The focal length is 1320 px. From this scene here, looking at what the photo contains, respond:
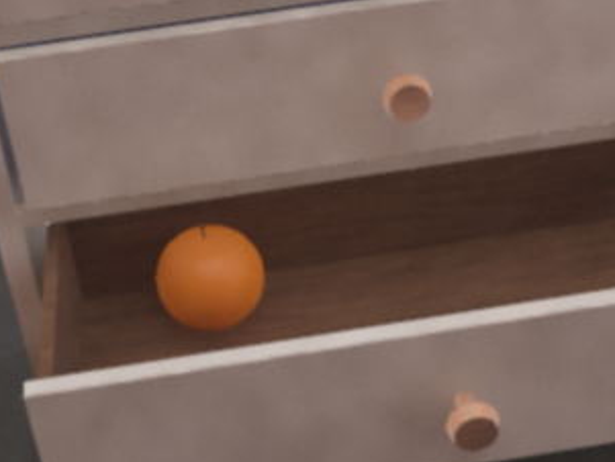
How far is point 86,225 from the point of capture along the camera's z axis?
87.3 centimetres

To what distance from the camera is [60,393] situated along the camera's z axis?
67.7 centimetres

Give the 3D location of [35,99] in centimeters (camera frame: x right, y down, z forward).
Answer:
(-15.4, -7.4, 74.3)

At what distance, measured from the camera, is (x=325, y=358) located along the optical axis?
0.688 meters

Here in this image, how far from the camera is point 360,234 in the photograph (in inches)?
35.64

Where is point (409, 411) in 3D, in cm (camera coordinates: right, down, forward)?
(5.5, 9.8, 71.6)

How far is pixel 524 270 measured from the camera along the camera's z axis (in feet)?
2.908

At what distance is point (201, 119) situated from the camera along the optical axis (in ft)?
2.508

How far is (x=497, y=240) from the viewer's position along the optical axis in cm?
91.8

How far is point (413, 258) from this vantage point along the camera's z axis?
0.910 metres

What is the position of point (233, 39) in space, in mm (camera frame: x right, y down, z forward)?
(-41, -107, 739)

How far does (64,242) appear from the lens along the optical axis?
2.790 ft
